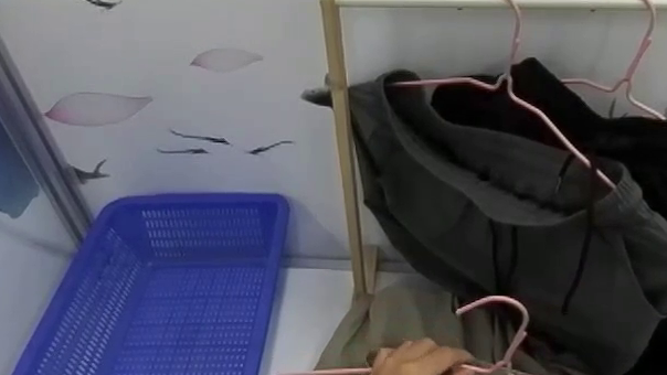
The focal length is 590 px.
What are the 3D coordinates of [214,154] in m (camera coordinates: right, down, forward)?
(-0.163, -0.045, 0.854)

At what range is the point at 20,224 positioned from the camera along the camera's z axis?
0.848m

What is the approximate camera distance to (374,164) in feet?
2.466

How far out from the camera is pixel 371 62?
71.3 centimetres

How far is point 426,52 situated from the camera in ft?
2.267

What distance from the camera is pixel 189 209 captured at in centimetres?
91.0

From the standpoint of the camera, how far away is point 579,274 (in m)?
0.540

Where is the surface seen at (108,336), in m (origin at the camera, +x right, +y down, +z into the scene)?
(-0.300, 0.201, 0.823)

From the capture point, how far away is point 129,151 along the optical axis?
87.5 centimetres

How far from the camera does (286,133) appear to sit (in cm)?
80.8

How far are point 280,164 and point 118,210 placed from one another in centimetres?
25.0

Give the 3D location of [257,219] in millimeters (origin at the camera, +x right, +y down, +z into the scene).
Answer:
(-111, 48, 892)

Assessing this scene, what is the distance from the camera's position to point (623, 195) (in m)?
0.495
